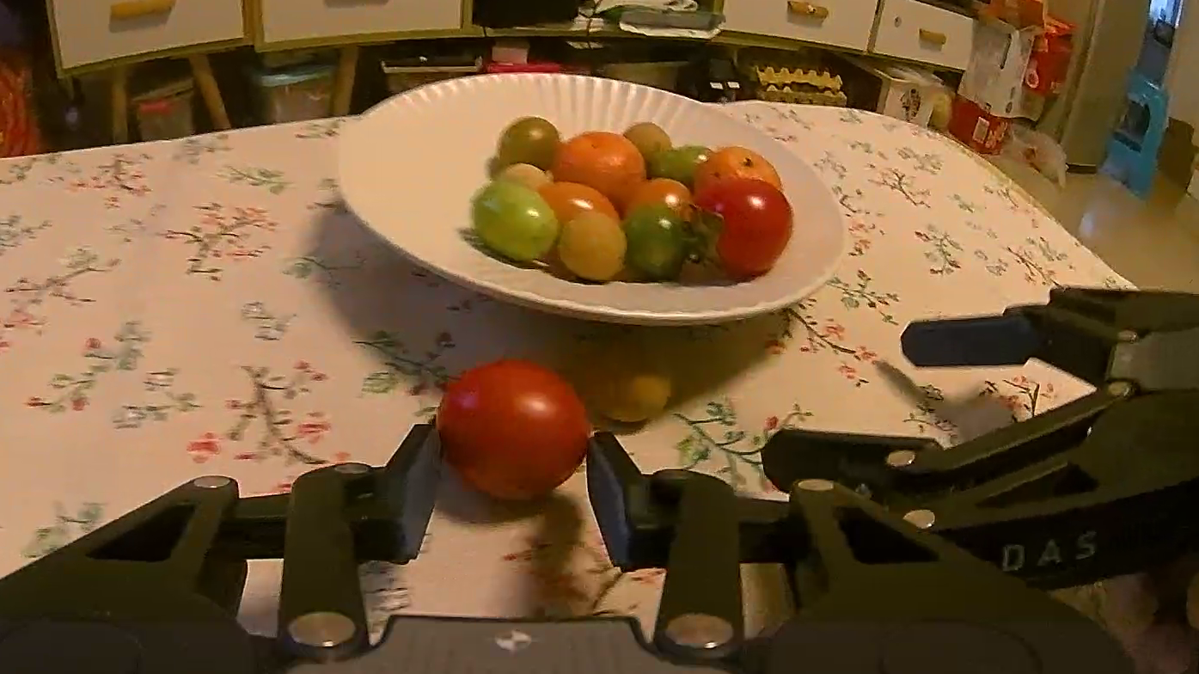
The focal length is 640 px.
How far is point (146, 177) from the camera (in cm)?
30.0
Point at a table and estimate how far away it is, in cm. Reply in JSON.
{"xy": [102, 310], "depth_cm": 21.6}
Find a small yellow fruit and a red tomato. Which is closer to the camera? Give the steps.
Small yellow fruit: at (631, 392), depth ≈ 18.6 cm
Red tomato: at (512, 428), depth ≈ 14.0 cm
Depths: 14.0 < 18.6
Answer: red tomato
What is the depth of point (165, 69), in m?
1.001
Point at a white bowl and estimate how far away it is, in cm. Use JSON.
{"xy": [394, 190], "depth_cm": 24.4}
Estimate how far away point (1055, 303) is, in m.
0.159
